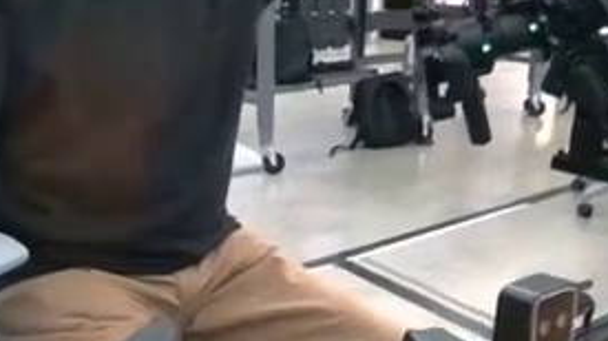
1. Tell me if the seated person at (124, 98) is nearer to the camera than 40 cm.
no
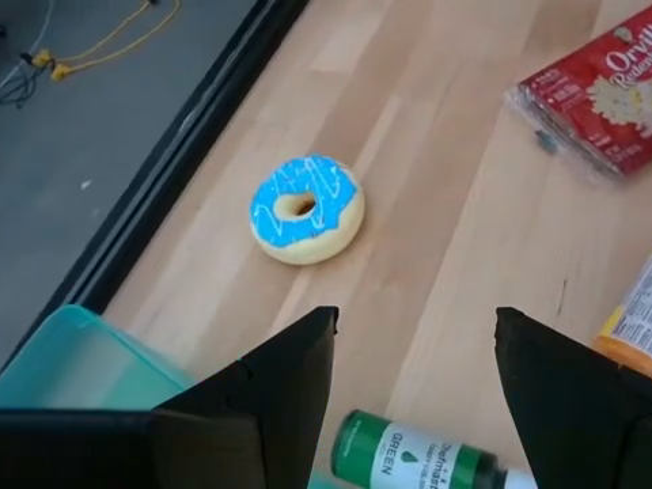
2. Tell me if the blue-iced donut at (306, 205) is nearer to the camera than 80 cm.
yes
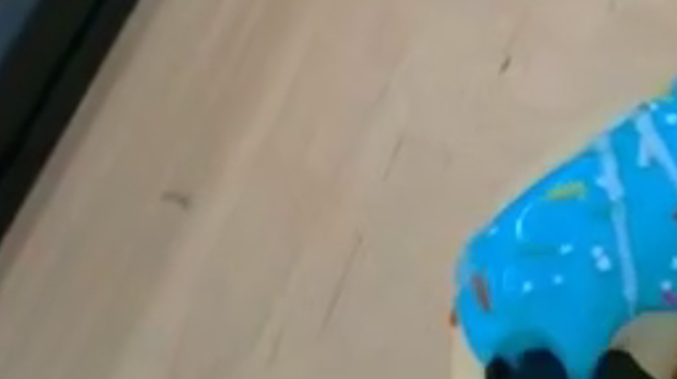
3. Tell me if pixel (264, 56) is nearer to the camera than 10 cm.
no
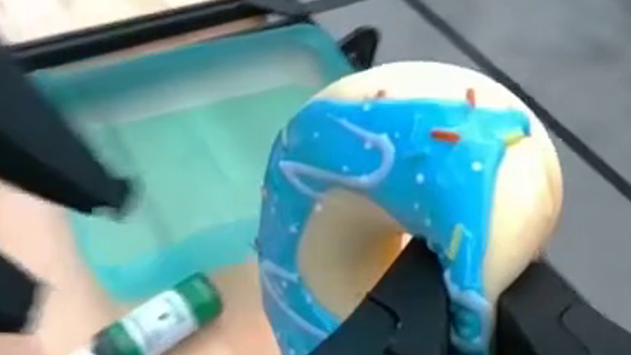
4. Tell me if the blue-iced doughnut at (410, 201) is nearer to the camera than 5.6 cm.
no
